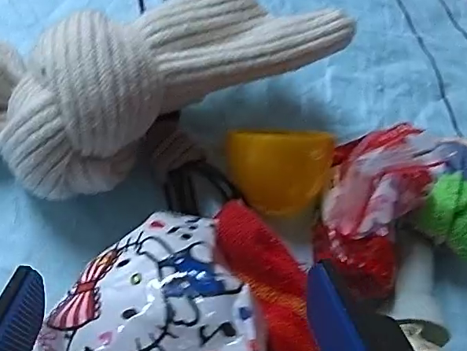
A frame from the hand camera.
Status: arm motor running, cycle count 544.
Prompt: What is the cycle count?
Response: The cycle count is 544.

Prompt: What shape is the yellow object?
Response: It is rounded like a small bowl or half an egg, with a flat top edge.

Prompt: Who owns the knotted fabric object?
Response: I can't tell who owns it from the photo.

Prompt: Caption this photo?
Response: A gripper reaches toward a jumble of colourful items and a knotted, ribbed fabric object on a light blue cloth.

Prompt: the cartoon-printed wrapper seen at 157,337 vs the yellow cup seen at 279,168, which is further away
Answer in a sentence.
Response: In terms of distance to the camera, between the cartoon-printed wrapper seen at 157,337 and the yellow cup seen at 279,168 the larger belongs to the yellow cup.

